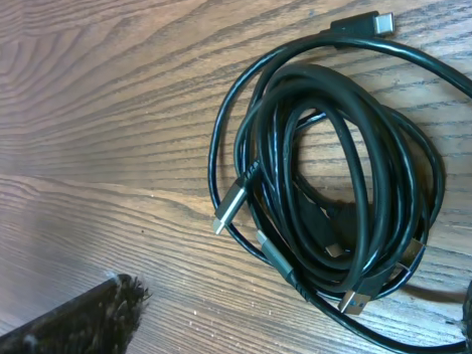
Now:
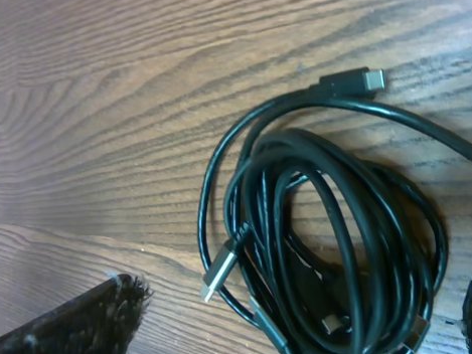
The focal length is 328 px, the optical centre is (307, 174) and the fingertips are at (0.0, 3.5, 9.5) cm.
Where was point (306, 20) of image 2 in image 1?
out of view
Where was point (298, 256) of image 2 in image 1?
[304, 195]
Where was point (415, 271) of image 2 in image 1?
[415, 200]
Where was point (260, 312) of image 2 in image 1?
[267, 243]
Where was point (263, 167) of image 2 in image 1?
[276, 103]
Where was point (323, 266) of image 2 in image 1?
[328, 203]
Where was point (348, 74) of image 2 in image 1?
[359, 18]
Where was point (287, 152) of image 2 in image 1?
[304, 84]
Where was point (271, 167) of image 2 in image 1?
[283, 105]
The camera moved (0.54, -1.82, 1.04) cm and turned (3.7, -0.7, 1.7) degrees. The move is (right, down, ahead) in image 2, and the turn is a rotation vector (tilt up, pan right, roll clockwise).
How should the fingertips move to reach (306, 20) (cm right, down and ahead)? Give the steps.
Match in image 1: out of view, so can't triangulate
Depth by eye ~ 15.4 cm
Right of the camera = (x - centre x) * depth / focal length = (306 - 307) * 15.4 / 328 = 0.0 cm
Down from the camera = (y - centre y) * depth / focal length = (20 - 174) * 15.4 / 328 = -7.2 cm
Offset = (right, down, depth) - fingertips = (0.0, -7.2, 15.4) - (0.0, 3.5, 9.5) = (0.0, -10.7, 5.9) cm
Would the fingertips close on that exact spot? no
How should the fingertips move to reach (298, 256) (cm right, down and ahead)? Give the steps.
Match in image 1: (304, 195)
Lens distortion: small
Corrected for the turn = (304, 195) rotated by (-3.7, 0.7, -1.7) degrees = (309, 216)
Disparity in y = 216 - 256 = -40 px
Pixels from centre = 216 - 174 = 42 px
Depth = (focal length * move down - pixels from centre * move ahead) / disparity = (328 * (-1.82) - 42 * 1.04) / (-40) = (-596.96 - 43.68) / (-40) = -640.64 / (-40) = 16.0 cm
Right of the camera = (x - centre x) * depth / focal length = (298 - 307) * 16.0 / 328 = -0.4 cm
Down from the camera = (y - centre y) * depth / focal length = (256 - 174) * 16.0 / 328 = 4.0 cm
Offset = (right, down, depth) - fingertips = (-0.4, 4.0, 16.0) - (0.0, 3.5, 9.5) = (-0.4, 0.5, 6.5) cm
Would the fingertips close on that exact spot? no
